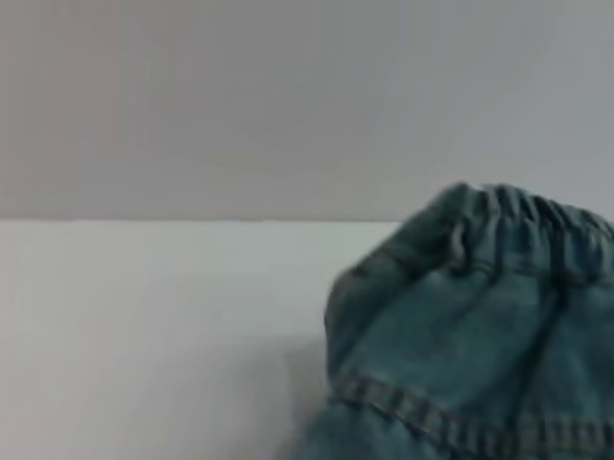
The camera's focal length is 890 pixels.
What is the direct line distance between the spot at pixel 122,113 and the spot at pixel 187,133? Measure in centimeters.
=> 3.3 cm
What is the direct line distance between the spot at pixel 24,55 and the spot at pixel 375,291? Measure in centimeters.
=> 16.9 cm
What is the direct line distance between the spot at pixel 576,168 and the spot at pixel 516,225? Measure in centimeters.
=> 31.5 cm
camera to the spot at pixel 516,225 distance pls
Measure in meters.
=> 0.269 m
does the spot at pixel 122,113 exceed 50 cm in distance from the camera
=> no
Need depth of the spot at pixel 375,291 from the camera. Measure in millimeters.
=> 274 mm
